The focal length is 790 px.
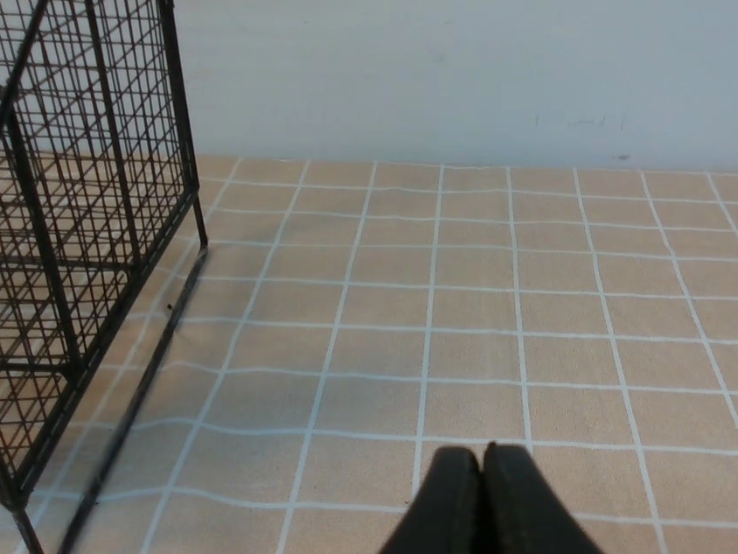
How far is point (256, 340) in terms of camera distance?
413 millimetres

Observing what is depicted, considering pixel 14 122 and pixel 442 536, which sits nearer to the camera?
pixel 442 536

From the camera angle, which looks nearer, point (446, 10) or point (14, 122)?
point (14, 122)

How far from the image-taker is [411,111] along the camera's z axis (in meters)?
0.586

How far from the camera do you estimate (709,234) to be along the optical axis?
0.489 meters

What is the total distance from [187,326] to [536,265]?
0.655 feet

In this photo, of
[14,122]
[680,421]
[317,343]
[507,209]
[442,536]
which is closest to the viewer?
[442,536]

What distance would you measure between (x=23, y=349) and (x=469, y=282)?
23.1cm

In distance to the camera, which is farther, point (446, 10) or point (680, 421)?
point (446, 10)

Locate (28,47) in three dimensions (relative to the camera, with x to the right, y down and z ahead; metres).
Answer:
(-0.104, -0.071, 0.261)

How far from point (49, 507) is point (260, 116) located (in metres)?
0.348

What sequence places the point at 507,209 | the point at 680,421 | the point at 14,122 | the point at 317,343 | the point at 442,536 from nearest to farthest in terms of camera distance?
the point at 442,536, the point at 14,122, the point at 680,421, the point at 317,343, the point at 507,209

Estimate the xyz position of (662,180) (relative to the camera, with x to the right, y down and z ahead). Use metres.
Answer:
(0.211, -0.070, 0.556)

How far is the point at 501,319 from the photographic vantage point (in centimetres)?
42.0

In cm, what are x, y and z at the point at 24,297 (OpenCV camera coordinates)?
(-18.2, 1.1, 44.7)

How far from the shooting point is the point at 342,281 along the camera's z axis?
458 millimetres

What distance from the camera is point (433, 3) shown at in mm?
541

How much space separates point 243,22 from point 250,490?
1.152ft

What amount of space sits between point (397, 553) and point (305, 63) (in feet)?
1.717

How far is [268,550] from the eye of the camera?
0.986ft

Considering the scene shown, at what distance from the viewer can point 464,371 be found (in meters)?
0.385

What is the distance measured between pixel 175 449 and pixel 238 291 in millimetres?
121

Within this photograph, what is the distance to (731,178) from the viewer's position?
0.559 meters
